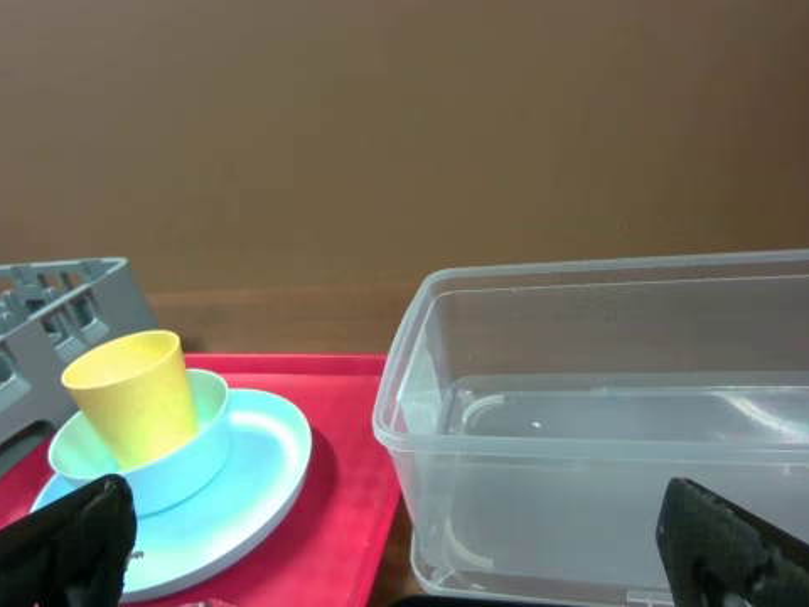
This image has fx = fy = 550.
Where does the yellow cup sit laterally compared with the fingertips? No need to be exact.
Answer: Left 17 cm.
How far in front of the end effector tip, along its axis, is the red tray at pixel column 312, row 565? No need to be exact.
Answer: Approximately 14 cm.
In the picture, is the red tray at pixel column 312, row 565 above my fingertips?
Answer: No.
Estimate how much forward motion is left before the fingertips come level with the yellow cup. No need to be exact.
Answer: Approximately 21 cm.
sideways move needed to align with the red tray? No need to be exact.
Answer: Left 5 cm.
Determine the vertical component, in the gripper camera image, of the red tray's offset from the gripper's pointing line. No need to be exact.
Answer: Down 19 cm.
